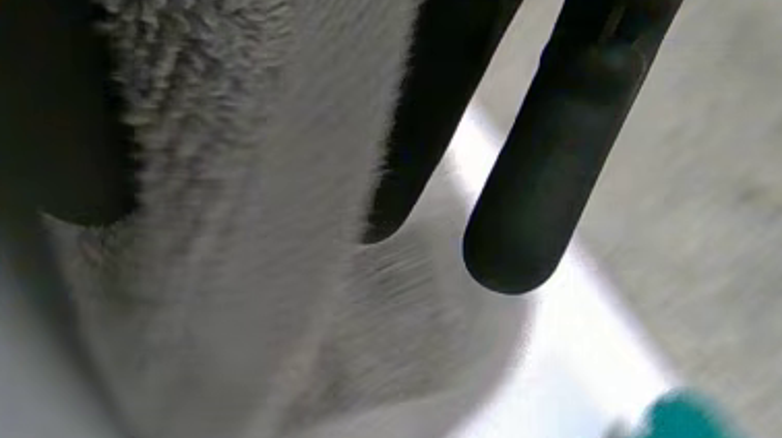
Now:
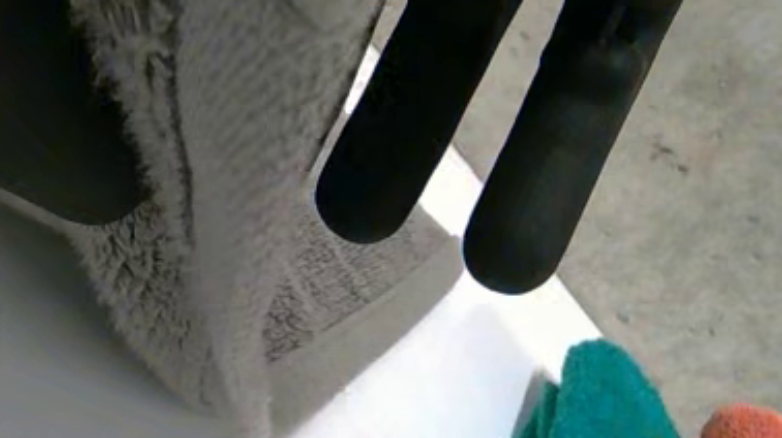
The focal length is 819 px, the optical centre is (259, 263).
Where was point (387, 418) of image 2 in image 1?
out of view
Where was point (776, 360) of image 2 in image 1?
out of view
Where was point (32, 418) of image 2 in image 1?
out of view
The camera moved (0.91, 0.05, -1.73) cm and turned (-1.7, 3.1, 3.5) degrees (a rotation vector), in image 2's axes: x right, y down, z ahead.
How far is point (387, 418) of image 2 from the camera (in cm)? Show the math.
Same point in image 1: out of view, so can't triangulate
Depth ≈ 27.0 cm
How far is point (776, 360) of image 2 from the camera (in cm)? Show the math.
Same point in image 1: out of view, so can't triangulate
Depth ≈ 55.2 cm
